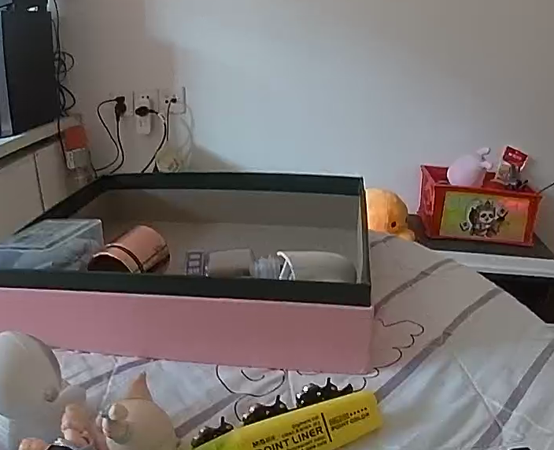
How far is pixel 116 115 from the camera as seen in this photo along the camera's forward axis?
1469 millimetres

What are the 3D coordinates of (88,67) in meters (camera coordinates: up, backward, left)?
(0.530, -1.435, 0.600)

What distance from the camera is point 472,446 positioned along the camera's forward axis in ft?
0.694

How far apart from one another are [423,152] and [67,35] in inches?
46.85

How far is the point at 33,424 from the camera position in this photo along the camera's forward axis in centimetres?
19.4

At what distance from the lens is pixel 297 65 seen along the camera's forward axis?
1.383 meters

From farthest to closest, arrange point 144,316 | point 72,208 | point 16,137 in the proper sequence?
point 16,137
point 72,208
point 144,316

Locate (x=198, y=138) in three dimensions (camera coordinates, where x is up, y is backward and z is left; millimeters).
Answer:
(274, -1484, 241)

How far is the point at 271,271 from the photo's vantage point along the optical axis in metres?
0.352

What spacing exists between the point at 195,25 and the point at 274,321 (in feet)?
4.293

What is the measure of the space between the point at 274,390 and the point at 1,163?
115.8cm

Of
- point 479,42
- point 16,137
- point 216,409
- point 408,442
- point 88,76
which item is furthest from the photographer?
point 88,76

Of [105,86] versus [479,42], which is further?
[105,86]

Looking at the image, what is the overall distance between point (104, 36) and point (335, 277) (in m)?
1.401

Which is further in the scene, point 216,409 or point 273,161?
point 273,161

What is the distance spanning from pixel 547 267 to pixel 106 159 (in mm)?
1356

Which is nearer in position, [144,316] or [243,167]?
[144,316]

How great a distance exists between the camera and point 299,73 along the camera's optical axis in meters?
1.390

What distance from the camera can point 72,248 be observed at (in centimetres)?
33.8

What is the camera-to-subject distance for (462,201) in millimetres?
1255

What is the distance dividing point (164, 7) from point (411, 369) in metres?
1.390

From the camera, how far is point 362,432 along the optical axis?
0.717 feet

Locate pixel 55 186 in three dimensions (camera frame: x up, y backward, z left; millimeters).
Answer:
(136, -1359, 663)
